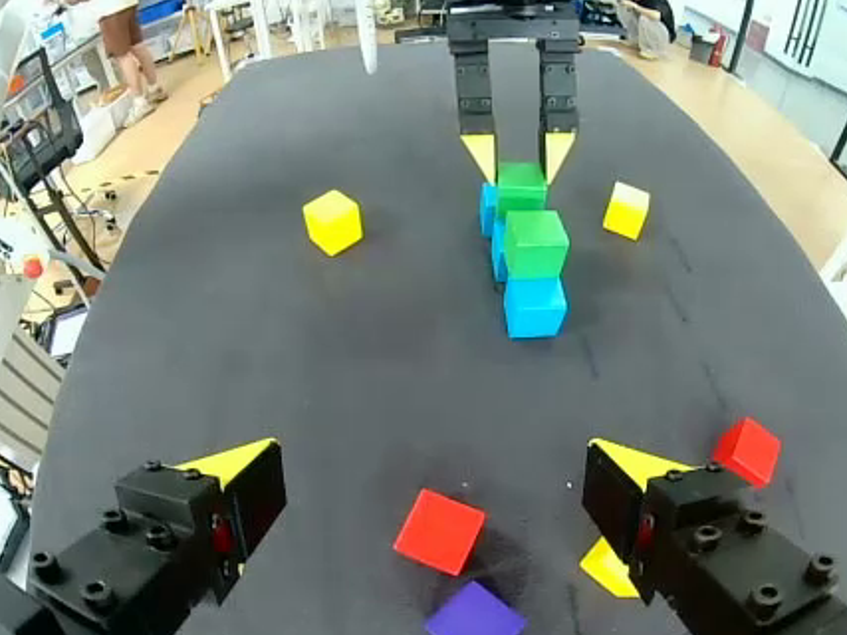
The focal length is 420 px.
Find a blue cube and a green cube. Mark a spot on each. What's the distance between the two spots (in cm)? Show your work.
Blue cube: pixel (536, 304), depth ≈ 23.5 cm
Green cube: pixel (536, 243), depth ≈ 22.4 cm
Gap in the image plane ≈ 3.4 cm
Depth gap = 23.5 - 22.4 = 1.1 cm
Total distance = sqrt(gap in the image plane^2 + depth gap^2) = sqrt(3.4^2 + 1.1^2) = 3.6 cm
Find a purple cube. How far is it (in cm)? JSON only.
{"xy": [473, 622], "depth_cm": 13.0}
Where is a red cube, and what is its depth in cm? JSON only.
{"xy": [443, 526], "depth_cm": 15.8}
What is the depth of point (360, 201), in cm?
33.6
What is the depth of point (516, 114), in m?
0.445
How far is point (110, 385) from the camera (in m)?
0.219
